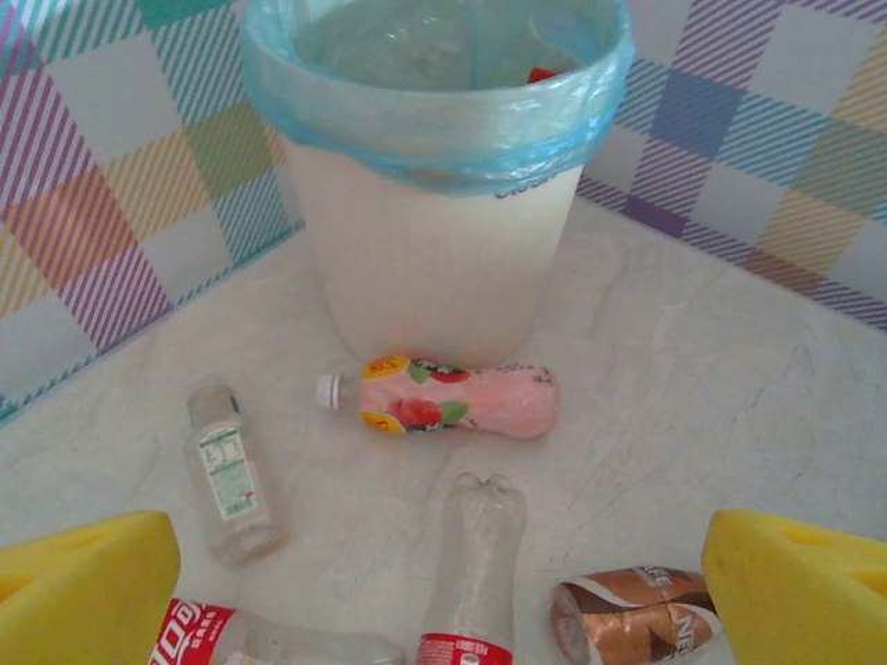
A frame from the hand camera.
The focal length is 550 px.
which way do i move the gripper sideways to get away from the white label located at (x=223, y=456)?
(A) left
(B) right
-> B
Given the fingertips' 290 mm straight-line range, does the pink bottle located at (x=402, y=394) lie out of range?
(A) Yes
(B) No
-> A
